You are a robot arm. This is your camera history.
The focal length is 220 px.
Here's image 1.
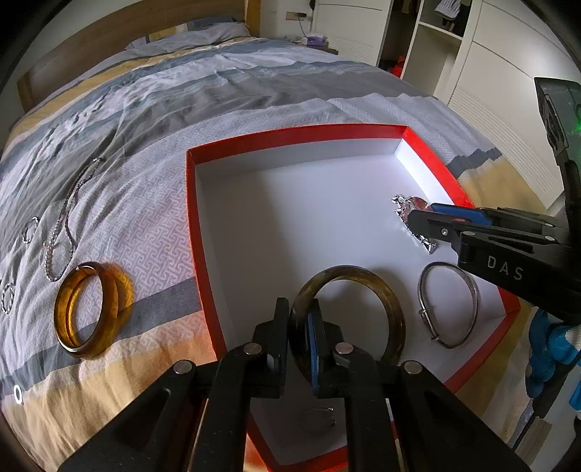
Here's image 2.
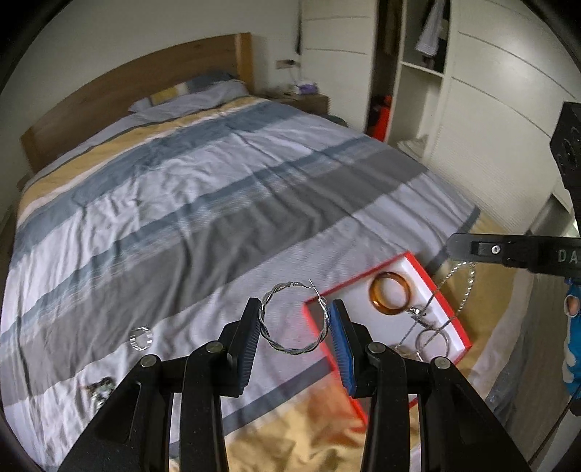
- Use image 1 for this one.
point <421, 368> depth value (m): 0.06
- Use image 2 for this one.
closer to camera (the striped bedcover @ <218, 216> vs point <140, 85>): striped bedcover @ <218, 216>
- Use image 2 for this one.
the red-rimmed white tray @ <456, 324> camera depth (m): 0.28
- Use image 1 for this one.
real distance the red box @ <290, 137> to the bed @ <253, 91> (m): 0.20
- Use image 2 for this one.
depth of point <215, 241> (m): 0.41
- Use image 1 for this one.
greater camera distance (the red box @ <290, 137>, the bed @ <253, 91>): bed
